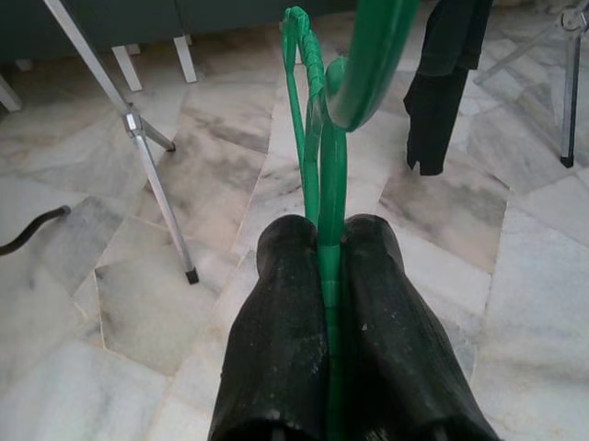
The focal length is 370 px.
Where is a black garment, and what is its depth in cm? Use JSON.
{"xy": [456, 23], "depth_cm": 55.4}
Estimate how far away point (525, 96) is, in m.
1.20
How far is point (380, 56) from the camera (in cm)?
6.4
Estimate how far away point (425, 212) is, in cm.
94.1
